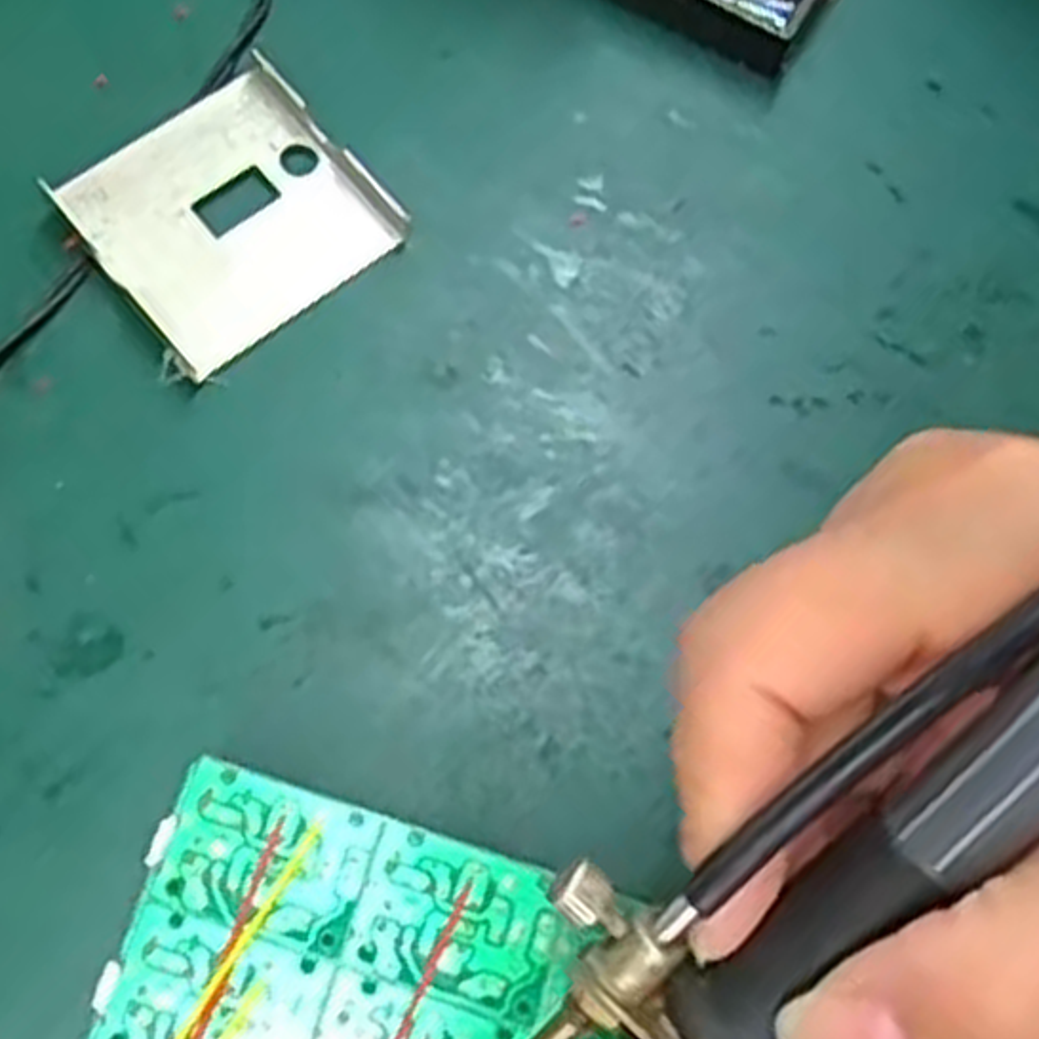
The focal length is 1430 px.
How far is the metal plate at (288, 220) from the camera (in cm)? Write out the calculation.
Edges: (127, 299), (345, 148)
Physical span ≈ 6.8 cm
Span in the image = √((345 - 127)² + (299 - 148)²) = 265 px
Distance from the camera = focal length × physical span / span in the image = 1430 × 6.8 / 265 = 36.7 cm
